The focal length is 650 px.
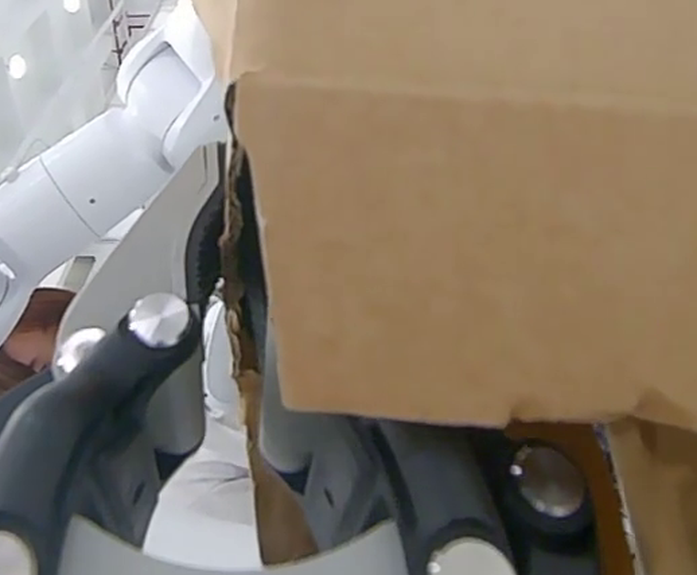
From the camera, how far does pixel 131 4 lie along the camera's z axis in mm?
6623

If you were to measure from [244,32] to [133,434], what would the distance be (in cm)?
5.2

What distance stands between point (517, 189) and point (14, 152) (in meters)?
6.401

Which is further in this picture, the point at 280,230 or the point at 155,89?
the point at 155,89

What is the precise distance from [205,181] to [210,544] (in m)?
0.356

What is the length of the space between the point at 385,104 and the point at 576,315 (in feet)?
0.098

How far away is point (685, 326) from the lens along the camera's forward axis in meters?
0.071

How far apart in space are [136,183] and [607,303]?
495 millimetres

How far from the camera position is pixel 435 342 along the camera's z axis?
0.225ft

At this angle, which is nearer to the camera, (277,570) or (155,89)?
(277,570)

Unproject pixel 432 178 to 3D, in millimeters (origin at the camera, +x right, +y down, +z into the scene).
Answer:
(9, -12, 71)

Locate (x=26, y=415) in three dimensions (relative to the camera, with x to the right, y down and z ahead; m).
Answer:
(-0.037, 0.015, 0.073)

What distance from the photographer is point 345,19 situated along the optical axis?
0.081 m

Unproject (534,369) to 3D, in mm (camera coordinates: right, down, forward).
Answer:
(18, 8, 69)

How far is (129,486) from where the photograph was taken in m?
0.082

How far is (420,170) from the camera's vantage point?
0.071m

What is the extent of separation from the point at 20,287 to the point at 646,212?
0.551 meters

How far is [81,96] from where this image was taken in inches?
244.52

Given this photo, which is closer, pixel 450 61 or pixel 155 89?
pixel 450 61

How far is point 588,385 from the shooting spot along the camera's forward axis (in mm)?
70

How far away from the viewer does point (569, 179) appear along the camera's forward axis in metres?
0.072
